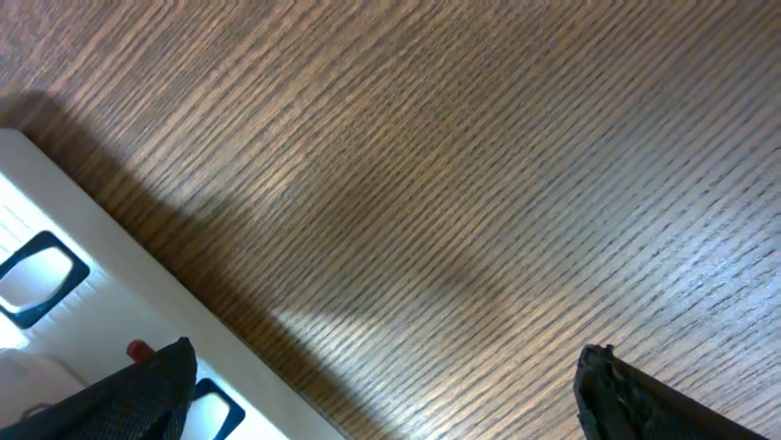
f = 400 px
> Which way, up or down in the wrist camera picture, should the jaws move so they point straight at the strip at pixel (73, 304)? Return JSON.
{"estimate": "up"}
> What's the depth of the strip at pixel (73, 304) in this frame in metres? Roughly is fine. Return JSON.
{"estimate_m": 0.10}
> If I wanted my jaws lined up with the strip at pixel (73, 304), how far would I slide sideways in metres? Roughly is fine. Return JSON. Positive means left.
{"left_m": 0.08}
